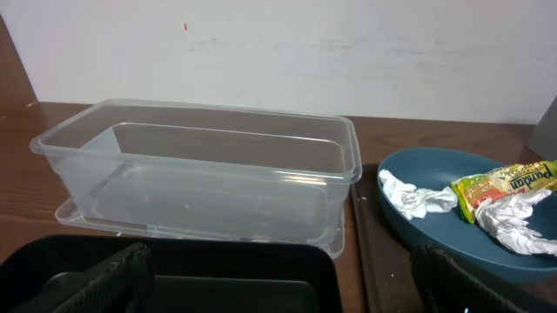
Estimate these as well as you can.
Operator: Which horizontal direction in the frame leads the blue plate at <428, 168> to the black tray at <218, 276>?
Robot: left
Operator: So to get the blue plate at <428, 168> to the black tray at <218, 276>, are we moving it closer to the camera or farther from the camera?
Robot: closer
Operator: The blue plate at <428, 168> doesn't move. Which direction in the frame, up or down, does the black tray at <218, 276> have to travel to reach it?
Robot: up
